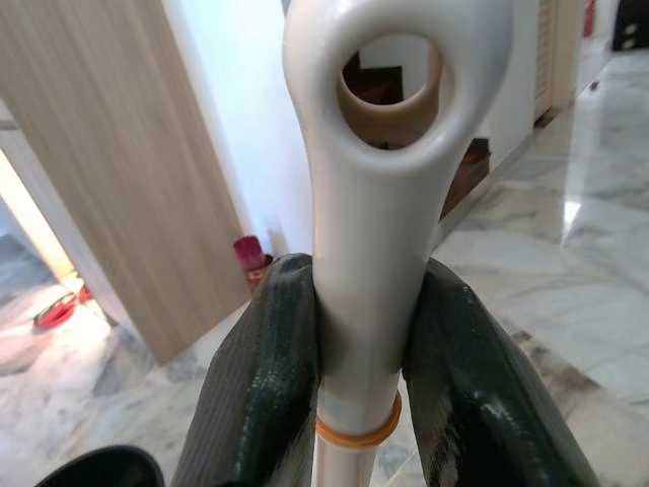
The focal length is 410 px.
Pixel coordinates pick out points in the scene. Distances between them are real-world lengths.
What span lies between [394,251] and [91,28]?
3.681 ft

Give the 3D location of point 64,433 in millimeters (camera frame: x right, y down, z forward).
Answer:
(-700, 507, 1082)

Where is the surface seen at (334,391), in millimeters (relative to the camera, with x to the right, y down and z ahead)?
(1, 34, 93)

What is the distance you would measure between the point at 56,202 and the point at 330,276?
3.644 feet

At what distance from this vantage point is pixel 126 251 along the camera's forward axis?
3.538ft

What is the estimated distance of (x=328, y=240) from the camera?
0.226 ft

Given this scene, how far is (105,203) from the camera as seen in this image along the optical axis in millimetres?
1014

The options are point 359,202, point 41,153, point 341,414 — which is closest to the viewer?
point 359,202

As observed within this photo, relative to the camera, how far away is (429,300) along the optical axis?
0.251 feet

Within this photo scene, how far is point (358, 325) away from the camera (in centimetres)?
7.6

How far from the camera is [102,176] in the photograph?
1.00m

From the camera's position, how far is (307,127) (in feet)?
0.20

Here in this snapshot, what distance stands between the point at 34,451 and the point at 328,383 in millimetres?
1320

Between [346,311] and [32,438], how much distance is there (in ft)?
4.54

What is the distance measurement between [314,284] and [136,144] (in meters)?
1.11

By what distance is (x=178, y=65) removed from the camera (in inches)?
42.49

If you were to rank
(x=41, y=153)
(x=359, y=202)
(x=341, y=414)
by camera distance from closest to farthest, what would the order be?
(x=359, y=202) < (x=341, y=414) < (x=41, y=153)

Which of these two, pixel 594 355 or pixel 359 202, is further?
pixel 594 355

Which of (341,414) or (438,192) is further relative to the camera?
(341,414)

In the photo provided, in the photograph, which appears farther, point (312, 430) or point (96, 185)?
point (96, 185)

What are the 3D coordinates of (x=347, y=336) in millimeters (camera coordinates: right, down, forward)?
(3, 18, 78)

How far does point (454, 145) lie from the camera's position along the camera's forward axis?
0.06 metres

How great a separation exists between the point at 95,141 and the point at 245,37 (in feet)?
1.42
